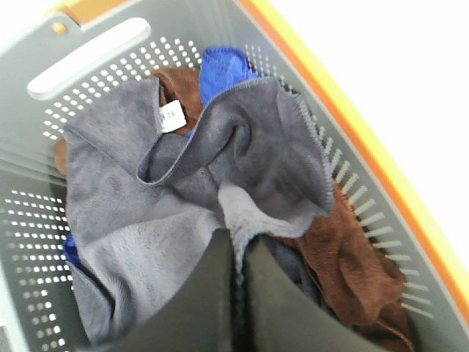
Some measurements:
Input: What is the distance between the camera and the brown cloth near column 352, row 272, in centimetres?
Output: 28.3 centimetres
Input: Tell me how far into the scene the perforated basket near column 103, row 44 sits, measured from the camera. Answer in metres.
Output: 0.302 metres
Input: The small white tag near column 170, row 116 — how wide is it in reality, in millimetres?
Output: 25 millimetres
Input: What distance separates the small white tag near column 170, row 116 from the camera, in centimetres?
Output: 35.3 centimetres
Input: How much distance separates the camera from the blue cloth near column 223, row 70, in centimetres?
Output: 33.4 centimetres
